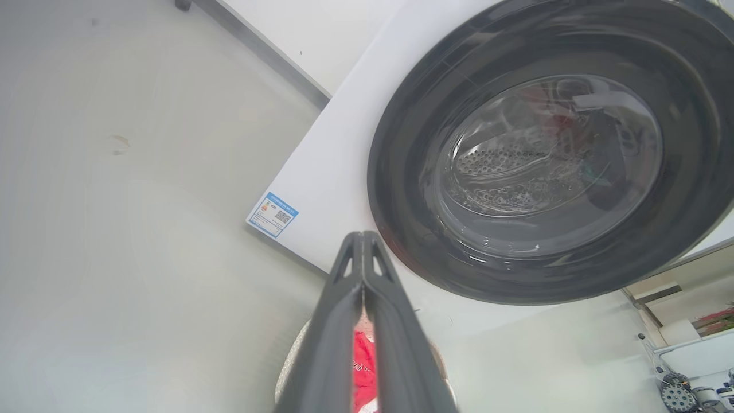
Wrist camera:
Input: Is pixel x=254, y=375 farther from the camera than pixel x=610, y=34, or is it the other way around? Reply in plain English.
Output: My answer is pixel x=254, y=375.
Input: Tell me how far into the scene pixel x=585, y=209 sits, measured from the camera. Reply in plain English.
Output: Roughly 17.1 in.
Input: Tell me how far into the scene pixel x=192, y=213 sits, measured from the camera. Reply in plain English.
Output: Pixel x=192, y=213 sits about 23.0 in away.
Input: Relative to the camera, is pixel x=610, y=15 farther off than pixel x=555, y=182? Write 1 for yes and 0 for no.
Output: 0
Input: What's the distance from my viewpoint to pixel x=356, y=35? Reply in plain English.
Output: 37.4 in.
